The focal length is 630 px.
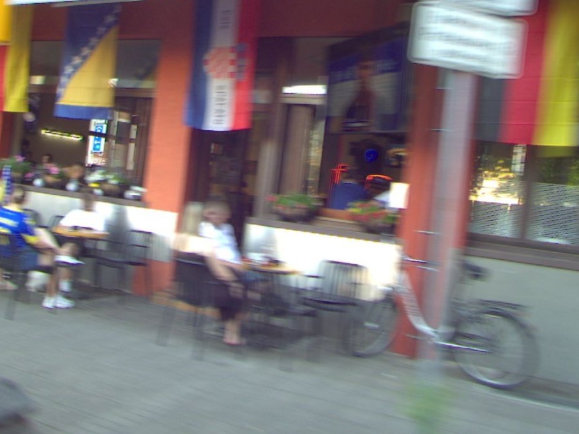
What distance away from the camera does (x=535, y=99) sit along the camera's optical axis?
228 inches

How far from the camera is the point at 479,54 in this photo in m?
3.56

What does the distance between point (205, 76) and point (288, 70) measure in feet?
3.18

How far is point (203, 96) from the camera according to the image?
7.35 metres

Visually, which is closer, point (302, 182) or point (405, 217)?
point (405, 217)

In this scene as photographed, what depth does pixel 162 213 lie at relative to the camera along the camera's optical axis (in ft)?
25.5

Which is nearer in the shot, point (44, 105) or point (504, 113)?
point (504, 113)

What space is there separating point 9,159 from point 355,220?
5355 millimetres

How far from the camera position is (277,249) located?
23.9 feet

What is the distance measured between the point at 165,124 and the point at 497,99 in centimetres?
392

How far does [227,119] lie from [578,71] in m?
3.56

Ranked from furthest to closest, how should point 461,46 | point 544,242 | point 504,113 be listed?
point 544,242 → point 504,113 → point 461,46

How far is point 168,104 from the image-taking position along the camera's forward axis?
7.77 m

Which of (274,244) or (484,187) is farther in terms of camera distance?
(274,244)

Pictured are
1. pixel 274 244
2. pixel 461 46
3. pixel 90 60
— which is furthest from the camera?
pixel 90 60

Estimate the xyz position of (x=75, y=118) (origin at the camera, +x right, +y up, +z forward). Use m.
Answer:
(-2.79, 1.24, 7.94)

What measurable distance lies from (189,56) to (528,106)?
3.96 meters

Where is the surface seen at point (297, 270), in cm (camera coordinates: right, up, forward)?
(8, -56, 701)

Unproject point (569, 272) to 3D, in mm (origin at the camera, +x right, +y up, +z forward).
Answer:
(2525, -481, 6016)

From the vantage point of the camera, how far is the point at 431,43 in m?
3.50

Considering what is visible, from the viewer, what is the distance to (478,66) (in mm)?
3560

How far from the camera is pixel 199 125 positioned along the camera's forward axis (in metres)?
7.27

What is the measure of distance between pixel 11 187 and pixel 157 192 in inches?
70.0
